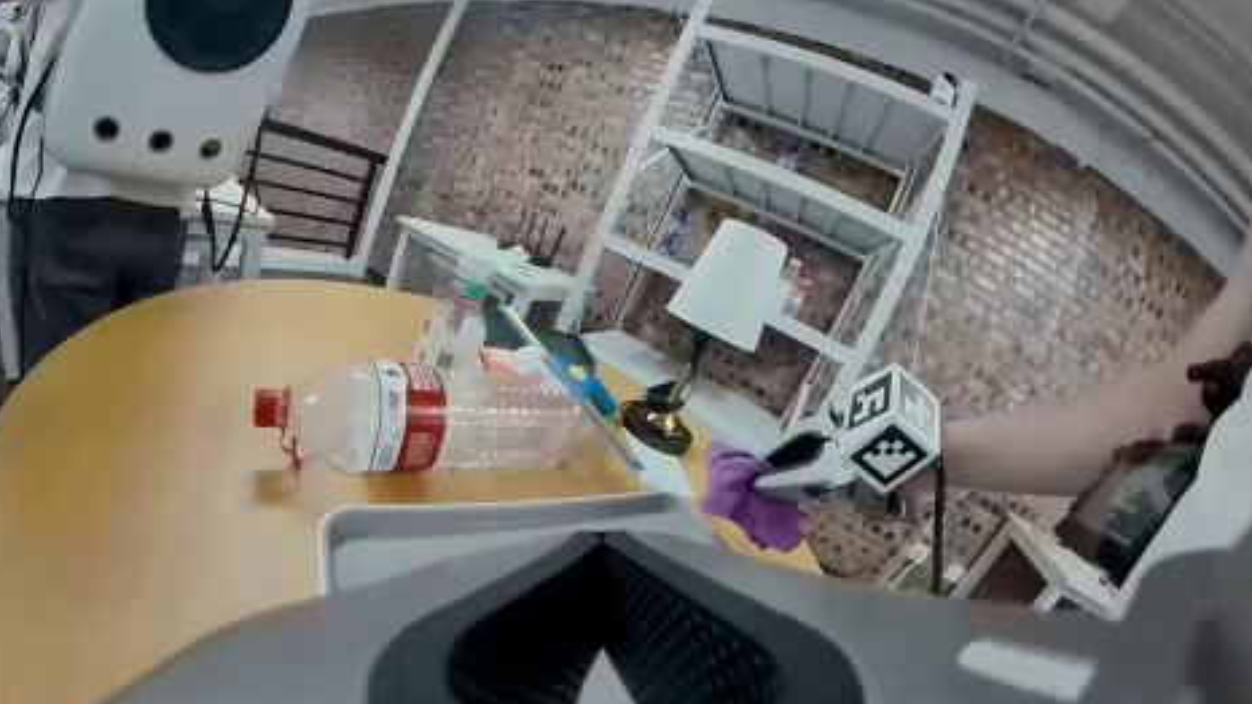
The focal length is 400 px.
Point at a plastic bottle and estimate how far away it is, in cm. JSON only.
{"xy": [364, 415], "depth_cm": 30.7}
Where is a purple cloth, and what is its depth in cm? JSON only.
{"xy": [772, 519], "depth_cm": 41.0}
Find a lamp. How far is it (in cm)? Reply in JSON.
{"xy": [729, 296], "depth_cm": 59.0}
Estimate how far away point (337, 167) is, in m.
2.907
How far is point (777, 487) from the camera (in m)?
0.387
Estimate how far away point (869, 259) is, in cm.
151.0
